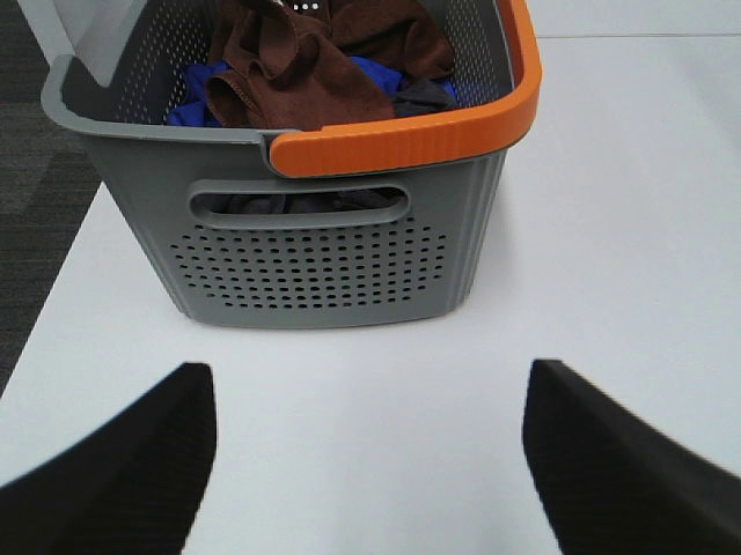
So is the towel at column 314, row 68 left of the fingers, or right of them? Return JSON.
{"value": "left"}
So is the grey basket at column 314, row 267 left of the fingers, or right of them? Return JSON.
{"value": "left"}
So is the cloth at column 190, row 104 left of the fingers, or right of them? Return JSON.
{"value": "left"}
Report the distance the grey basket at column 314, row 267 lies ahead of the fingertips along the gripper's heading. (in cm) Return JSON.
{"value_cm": 23}
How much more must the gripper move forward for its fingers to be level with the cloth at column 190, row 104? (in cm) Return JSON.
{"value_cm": 38}
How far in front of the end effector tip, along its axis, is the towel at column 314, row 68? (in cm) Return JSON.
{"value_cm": 36}
